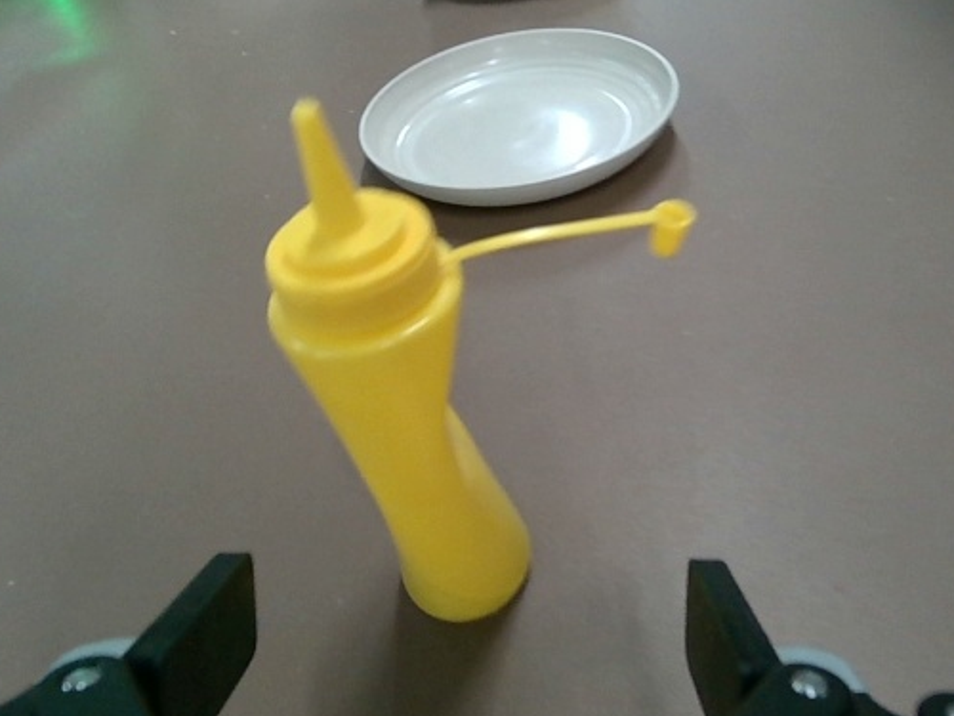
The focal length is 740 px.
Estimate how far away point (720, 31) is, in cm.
54.9
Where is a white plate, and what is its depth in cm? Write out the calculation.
Pixel: (523, 115)
Edge pixels: (362, 149), (678, 86)
Size in the image = sqrt((678 - 362)**2 + (149 - 86)**2) = 322 px
Actual size ~ 19.7 cm
Depth = focal length * actual size / size in the image = 740 * 19.7 / 322 = 45.3 cm
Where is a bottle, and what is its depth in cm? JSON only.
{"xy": [365, 281], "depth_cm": 15.5}
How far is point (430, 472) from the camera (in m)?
0.20
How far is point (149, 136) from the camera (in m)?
0.56
